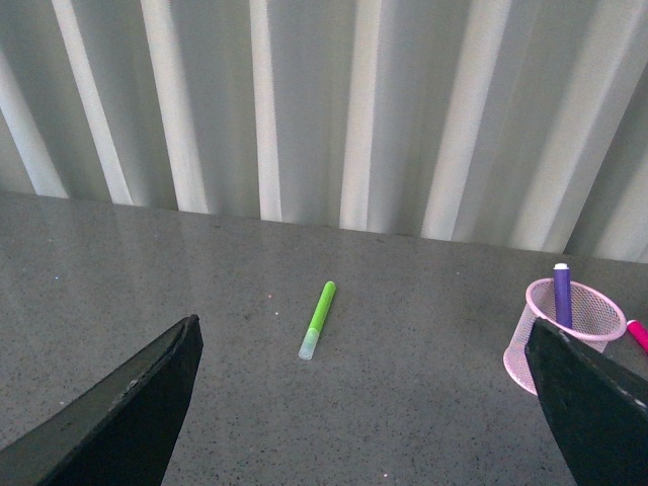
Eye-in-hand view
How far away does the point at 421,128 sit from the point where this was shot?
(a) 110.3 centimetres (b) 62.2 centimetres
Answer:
(b)
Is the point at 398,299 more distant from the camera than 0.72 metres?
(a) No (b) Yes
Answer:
(a)
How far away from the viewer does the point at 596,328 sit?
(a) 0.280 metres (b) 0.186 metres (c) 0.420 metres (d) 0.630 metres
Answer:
(c)
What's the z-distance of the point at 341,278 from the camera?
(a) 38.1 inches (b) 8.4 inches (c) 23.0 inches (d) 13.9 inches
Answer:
(c)
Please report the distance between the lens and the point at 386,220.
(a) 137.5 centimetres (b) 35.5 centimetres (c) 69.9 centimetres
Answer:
(c)
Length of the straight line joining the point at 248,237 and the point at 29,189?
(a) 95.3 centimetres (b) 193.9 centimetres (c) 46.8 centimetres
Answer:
(c)
